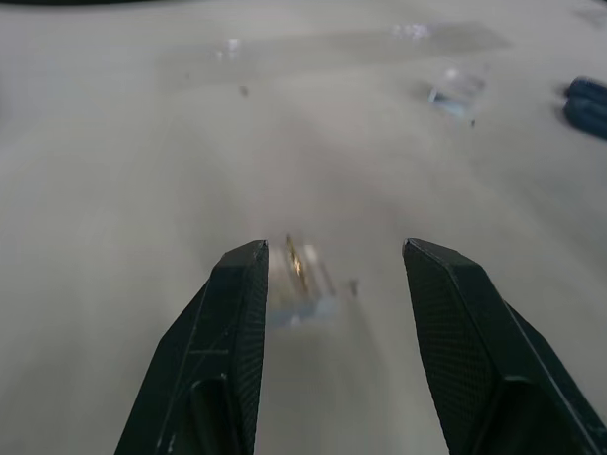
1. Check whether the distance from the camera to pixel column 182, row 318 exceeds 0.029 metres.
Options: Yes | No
Yes
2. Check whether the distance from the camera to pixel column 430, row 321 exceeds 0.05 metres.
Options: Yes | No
Yes
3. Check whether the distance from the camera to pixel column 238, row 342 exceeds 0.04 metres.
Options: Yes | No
Yes
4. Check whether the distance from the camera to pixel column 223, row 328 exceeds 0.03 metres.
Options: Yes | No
Yes
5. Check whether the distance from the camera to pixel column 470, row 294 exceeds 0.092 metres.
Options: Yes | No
No
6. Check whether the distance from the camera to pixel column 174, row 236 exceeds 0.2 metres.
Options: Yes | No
No
